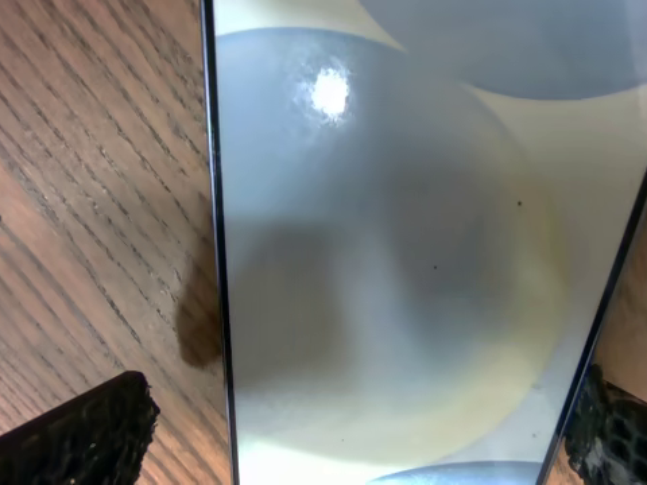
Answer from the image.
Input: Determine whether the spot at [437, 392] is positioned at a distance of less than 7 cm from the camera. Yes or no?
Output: No
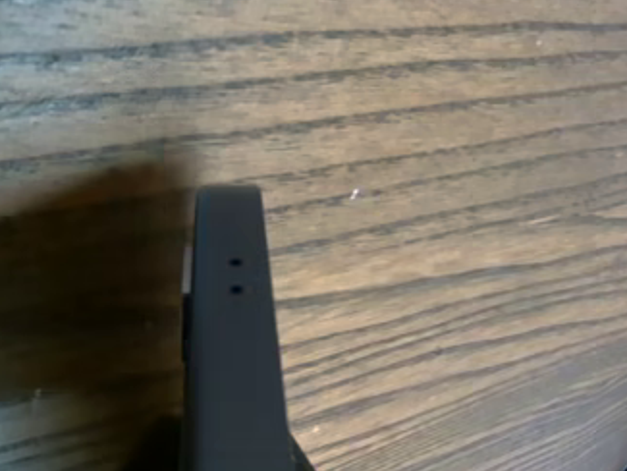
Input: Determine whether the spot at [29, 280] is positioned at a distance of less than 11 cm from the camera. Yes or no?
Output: Yes
